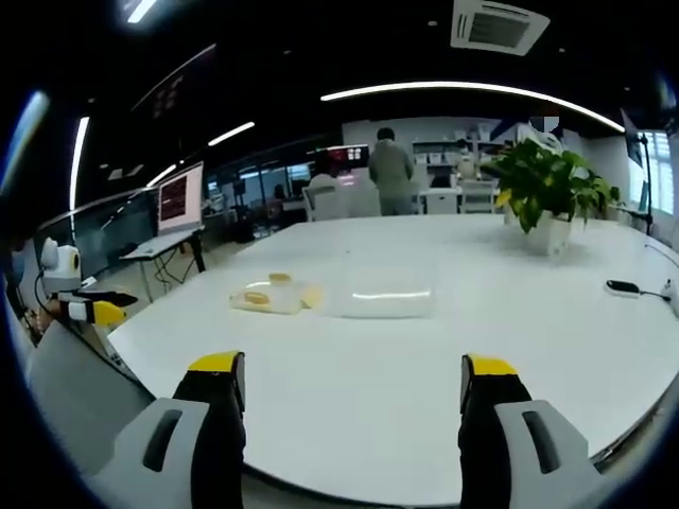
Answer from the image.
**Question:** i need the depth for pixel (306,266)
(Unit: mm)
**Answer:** about 605 mm

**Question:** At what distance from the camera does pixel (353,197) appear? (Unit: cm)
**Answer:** about 154.5 cm

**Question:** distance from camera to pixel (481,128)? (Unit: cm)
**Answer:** about 435.8 cm

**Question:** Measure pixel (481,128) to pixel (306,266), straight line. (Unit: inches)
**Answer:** about 242.7 in

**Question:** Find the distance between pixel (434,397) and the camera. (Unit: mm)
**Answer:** about 189 mm

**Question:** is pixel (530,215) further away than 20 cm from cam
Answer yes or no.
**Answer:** yes

